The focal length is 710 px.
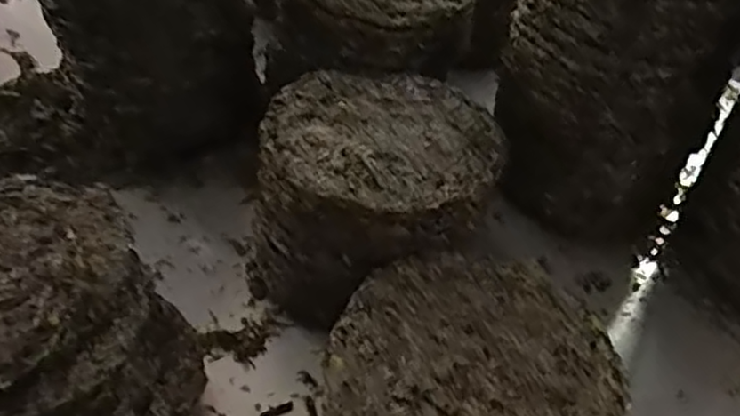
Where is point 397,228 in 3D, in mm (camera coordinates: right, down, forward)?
(21, 16, 538)

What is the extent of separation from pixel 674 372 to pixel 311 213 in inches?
13.68

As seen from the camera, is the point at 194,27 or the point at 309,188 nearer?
the point at 309,188

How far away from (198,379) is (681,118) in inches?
19.36

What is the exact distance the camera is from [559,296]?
52.7cm

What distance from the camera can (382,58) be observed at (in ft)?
2.35

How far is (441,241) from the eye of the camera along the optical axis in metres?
0.55

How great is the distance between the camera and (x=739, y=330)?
65.8 cm

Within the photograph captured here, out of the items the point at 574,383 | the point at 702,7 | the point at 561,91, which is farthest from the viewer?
the point at 561,91

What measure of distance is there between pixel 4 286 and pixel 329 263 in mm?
275

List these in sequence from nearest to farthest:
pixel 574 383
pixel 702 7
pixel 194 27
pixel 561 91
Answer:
1. pixel 574 383
2. pixel 702 7
3. pixel 561 91
4. pixel 194 27

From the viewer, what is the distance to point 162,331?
1.811 ft

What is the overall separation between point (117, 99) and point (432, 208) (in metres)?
0.41

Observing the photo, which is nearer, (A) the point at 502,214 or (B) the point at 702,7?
(B) the point at 702,7

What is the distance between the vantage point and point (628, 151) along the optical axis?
2.195 ft

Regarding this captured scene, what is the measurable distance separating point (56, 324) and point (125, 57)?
0.36 meters

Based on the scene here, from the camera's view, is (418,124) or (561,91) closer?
(418,124)

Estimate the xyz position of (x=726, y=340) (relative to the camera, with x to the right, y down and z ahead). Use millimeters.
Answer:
(327, 121, 648)

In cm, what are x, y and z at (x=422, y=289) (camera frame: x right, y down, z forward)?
(4.0, 6.1, 52.8)

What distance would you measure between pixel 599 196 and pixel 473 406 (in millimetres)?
333

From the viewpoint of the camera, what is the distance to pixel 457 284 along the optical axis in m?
0.53

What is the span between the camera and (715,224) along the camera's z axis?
2.206 feet

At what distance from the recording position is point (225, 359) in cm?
60.7
